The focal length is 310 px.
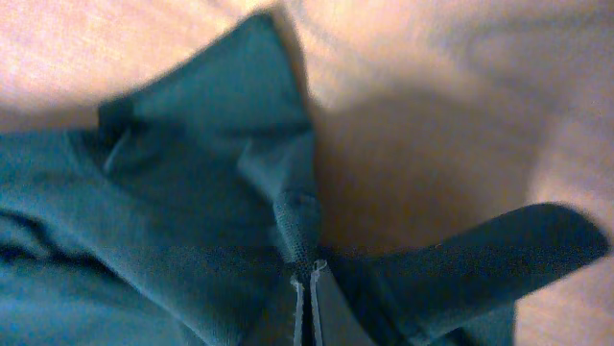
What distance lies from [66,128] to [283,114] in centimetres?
18.7

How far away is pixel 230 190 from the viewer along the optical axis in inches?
8.50

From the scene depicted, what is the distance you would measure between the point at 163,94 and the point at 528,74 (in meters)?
0.23

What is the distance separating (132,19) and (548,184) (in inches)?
11.73

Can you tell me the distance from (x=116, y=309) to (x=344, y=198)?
19.9 centimetres

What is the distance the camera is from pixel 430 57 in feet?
0.60

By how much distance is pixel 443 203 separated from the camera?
188mm

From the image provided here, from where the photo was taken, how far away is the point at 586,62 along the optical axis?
164 mm

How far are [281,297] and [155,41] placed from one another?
227 millimetres

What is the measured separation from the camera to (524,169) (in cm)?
17.6

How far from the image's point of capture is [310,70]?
0.20 meters

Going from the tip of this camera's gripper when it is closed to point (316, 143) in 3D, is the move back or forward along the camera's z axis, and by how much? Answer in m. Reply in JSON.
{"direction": "forward", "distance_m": 0.110}

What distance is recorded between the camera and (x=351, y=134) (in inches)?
7.81

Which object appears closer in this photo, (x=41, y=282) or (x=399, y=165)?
(x=399, y=165)

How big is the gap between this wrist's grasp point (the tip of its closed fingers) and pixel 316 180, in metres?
0.12

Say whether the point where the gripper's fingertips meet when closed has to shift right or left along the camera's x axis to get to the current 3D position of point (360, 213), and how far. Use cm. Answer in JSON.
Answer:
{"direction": "right", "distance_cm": 3.6}

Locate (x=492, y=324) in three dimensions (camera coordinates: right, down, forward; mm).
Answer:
(112, 90, 183)

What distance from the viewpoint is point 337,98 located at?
199 millimetres

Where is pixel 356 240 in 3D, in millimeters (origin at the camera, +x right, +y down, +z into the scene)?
(34, 45, 204)

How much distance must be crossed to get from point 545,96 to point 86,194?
30.9 cm

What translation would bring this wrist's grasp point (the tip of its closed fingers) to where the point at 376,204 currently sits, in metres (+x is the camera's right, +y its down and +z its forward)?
(0.046, -0.014, 0.104)

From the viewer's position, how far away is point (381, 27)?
18.8cm

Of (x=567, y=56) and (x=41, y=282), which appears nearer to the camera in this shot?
(x=567, y=56)

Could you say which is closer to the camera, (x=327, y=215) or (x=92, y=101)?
(x=327, y=215)

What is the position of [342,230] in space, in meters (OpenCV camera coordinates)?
(0.025, 0.039, 0.205)
